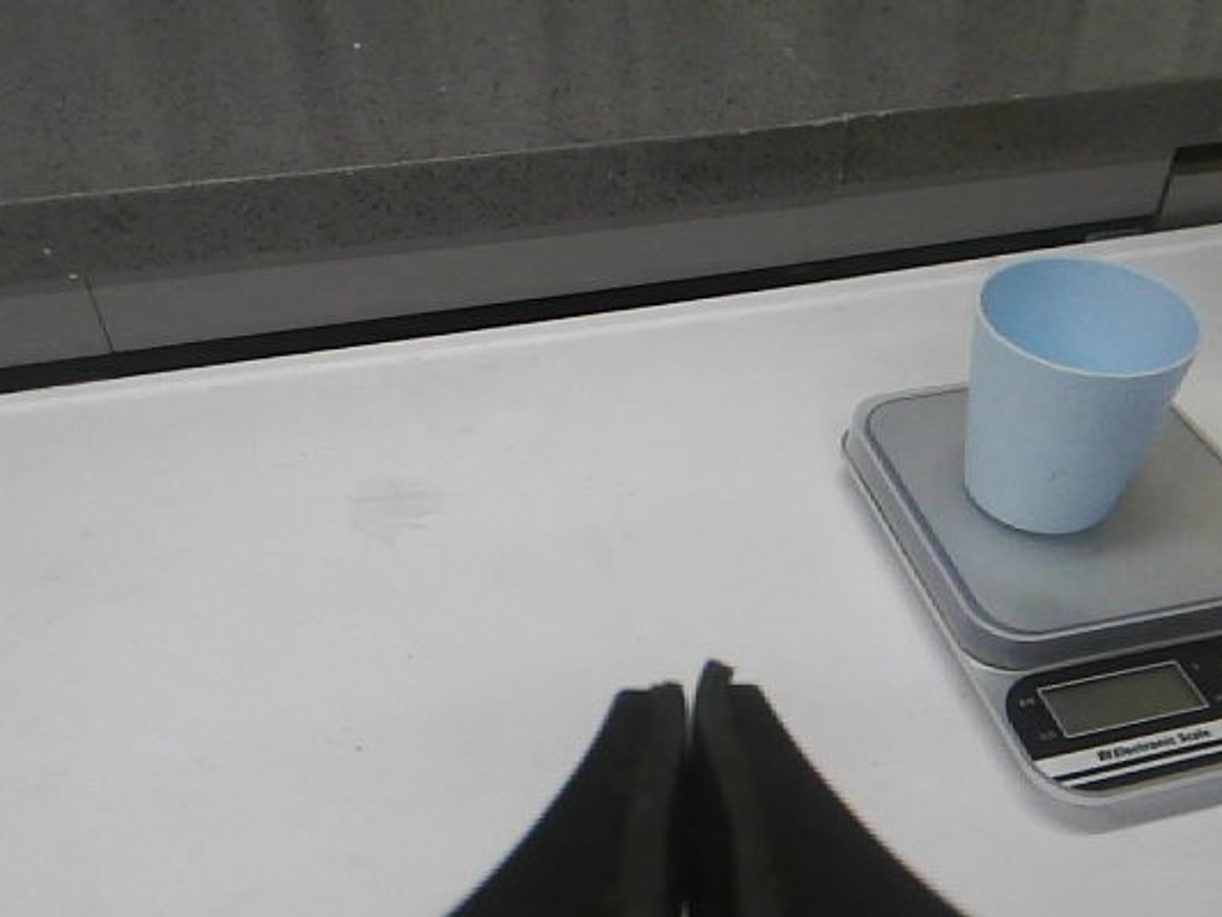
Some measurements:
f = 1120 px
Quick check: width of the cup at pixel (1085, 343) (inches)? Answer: 2.6 inches
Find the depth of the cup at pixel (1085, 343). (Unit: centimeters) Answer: 42.7 centimeters
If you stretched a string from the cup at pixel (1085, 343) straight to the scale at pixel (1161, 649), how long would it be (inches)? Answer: 4.6 inches
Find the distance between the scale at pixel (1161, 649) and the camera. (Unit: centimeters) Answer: 40.9 centimeters
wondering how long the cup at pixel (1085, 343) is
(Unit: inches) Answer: 3.9 inches
